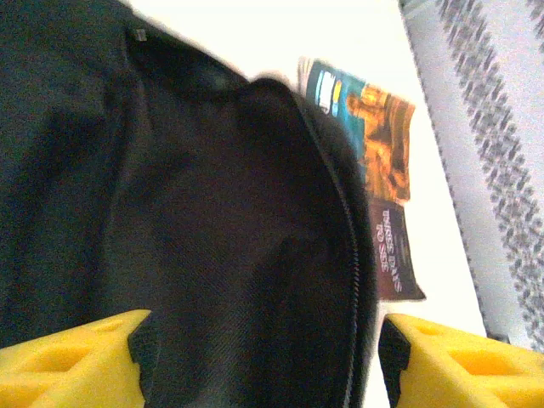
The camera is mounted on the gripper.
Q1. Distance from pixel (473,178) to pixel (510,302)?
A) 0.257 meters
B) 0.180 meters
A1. A

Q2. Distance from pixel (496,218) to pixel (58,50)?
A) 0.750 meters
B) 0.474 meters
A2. A

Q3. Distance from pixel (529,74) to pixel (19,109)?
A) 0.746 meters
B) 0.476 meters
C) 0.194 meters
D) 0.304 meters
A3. A

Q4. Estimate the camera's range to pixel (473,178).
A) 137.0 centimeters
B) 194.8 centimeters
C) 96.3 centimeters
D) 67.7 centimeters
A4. D

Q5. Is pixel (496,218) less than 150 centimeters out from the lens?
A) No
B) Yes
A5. B

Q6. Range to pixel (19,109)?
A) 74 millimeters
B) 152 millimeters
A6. B

